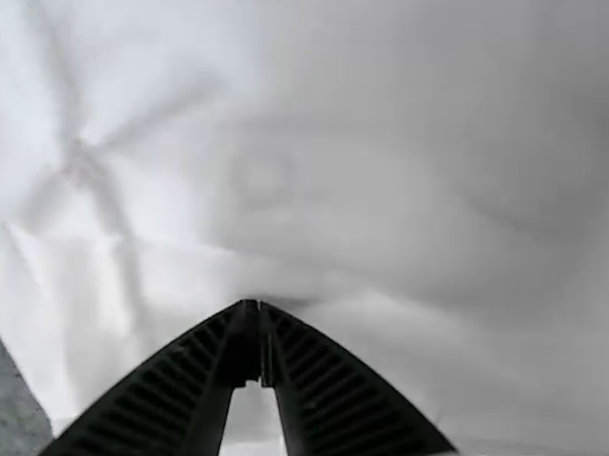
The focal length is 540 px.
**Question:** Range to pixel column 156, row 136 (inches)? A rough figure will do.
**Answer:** 4

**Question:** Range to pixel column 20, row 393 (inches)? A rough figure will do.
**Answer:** 5

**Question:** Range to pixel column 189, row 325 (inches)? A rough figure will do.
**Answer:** 5

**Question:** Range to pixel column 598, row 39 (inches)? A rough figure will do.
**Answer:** 4

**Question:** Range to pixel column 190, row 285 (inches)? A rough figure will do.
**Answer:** 5

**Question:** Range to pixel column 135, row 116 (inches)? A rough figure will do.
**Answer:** 4

